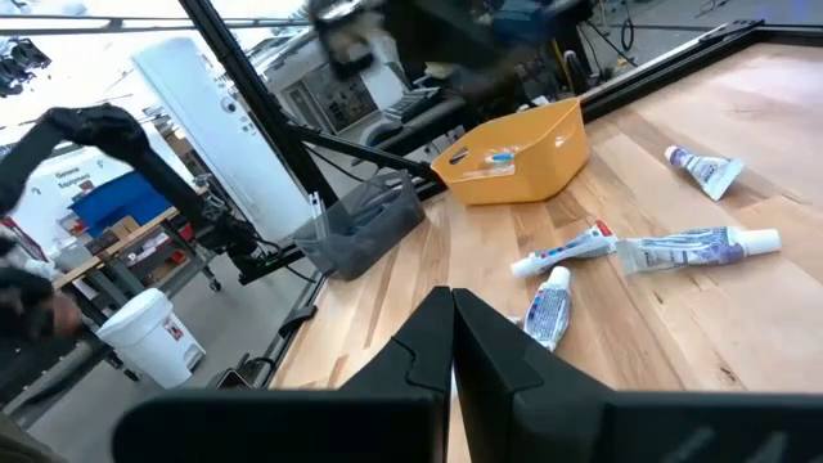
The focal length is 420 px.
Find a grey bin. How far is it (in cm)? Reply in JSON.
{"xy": [343, 239], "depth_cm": 63.0}
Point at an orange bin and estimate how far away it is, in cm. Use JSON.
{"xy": [493, 175], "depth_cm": 54.7}
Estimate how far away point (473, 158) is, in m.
0.690
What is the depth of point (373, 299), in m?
0.551
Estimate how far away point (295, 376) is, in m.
0.487
